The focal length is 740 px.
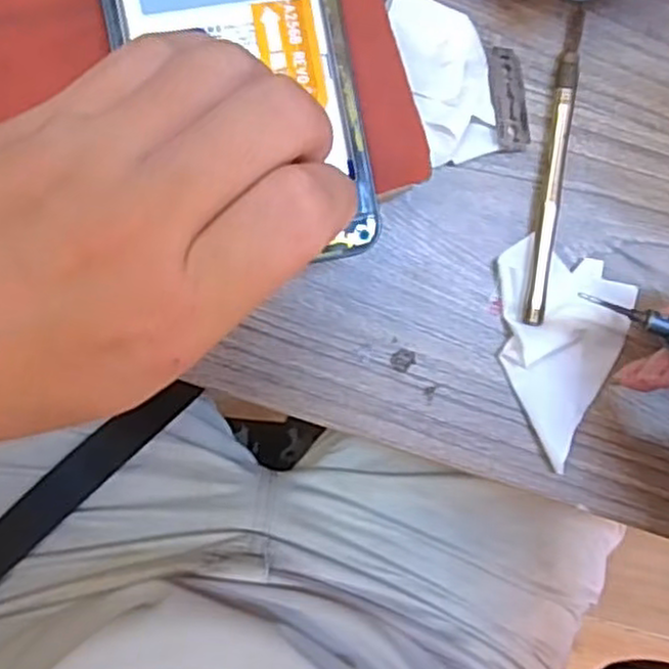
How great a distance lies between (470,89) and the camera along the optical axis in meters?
0.282

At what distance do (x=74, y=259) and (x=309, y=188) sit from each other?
0.188ft

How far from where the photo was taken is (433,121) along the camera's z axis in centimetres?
28.4

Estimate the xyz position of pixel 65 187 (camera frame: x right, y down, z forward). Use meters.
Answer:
(-0.063, -0.036, 0.178)

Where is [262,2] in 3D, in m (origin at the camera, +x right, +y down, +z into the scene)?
(-0.023, -0.111, 0.236)

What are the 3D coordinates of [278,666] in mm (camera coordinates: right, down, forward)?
(-23, 142, 340)

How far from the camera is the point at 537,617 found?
1.569ft

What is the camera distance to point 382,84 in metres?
0.251

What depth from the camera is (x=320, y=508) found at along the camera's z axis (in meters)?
0.478

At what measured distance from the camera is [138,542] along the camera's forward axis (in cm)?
43.8

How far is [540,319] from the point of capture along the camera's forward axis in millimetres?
296

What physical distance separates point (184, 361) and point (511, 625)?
35.7 cm

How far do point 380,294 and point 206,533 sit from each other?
221 mm

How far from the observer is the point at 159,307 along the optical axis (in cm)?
17.9

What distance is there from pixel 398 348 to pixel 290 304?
4.7 cm

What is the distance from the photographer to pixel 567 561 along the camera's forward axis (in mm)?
472

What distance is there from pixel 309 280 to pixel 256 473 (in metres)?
0.227

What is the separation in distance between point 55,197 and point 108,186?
0.041ft
